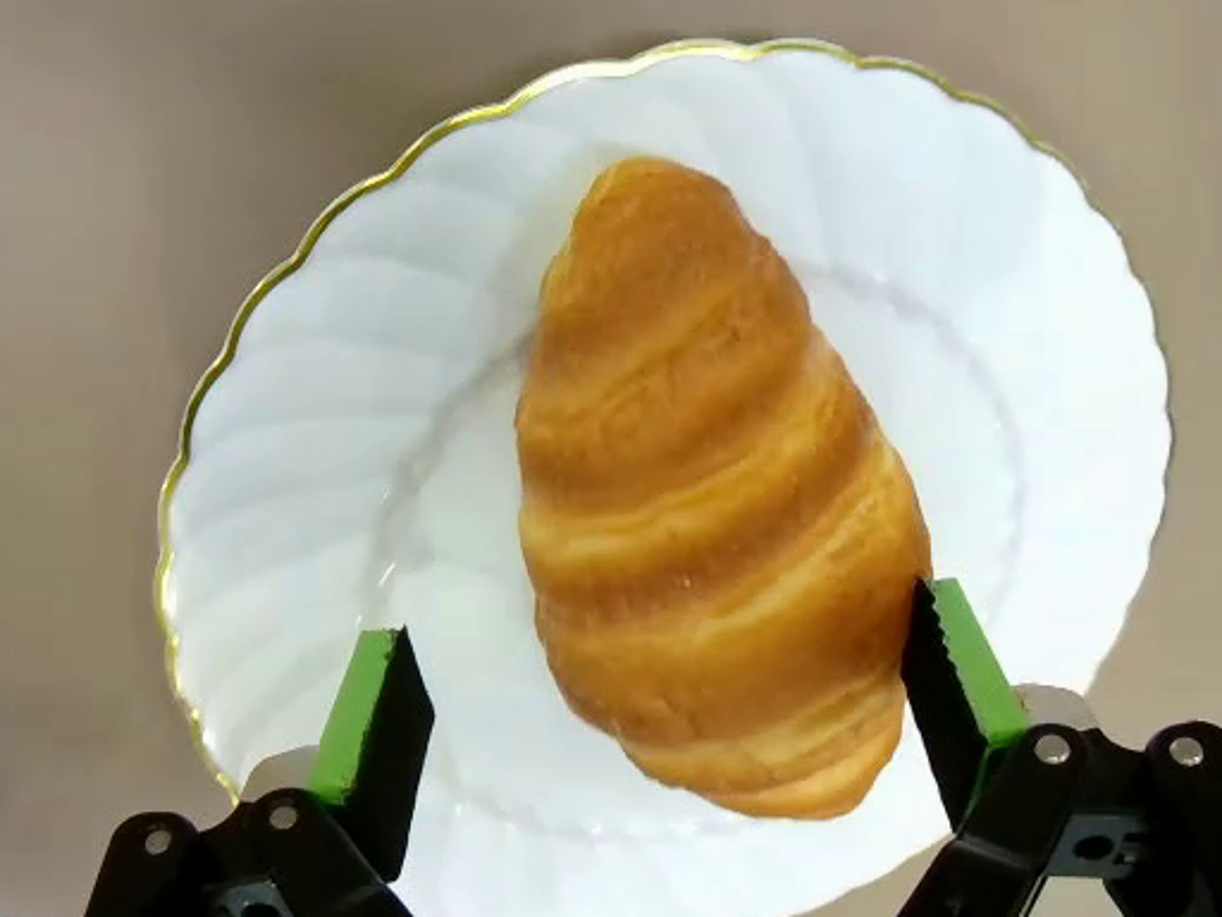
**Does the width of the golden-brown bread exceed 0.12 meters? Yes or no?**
no

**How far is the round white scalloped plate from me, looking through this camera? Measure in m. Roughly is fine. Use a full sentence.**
From the viewpoint of this photo, the round white scalloped plate is 0.15 meters away.

